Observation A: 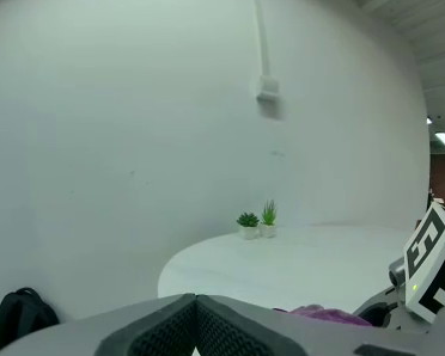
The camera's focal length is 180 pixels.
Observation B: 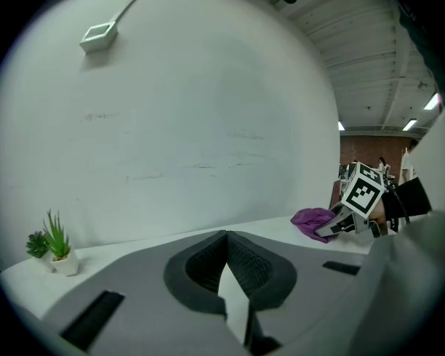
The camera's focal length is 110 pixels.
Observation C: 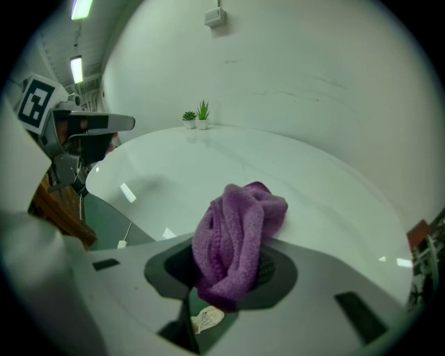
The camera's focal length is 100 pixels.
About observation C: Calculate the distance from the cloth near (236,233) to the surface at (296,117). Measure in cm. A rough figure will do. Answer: 49
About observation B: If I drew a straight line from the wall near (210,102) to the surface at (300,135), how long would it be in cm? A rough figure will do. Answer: 45
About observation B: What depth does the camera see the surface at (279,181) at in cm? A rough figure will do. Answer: 41
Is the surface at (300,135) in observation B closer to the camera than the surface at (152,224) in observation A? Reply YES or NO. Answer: YES
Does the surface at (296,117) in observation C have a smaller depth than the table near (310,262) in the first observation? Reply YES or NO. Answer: YES
